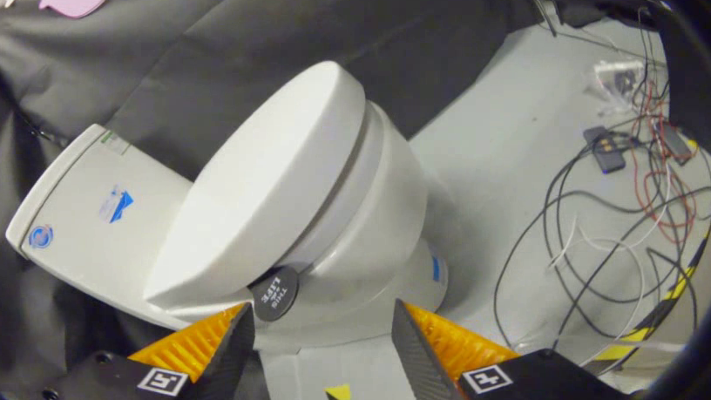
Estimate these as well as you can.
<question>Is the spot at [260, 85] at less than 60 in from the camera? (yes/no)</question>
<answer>Yes.</answer>
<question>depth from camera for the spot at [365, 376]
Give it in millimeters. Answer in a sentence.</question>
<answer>The depth of the spot at [365, 376] is 498 mm.</answer>
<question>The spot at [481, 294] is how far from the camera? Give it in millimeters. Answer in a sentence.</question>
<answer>The spot at [481, 294] is at a depth of 468 mm.</answer>
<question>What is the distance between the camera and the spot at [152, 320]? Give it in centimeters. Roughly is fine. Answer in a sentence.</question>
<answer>From where the picture was taken, the spot at [152, 320] is about 35 cm away.</answer>
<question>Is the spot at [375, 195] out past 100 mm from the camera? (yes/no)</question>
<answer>Yes.</answer>
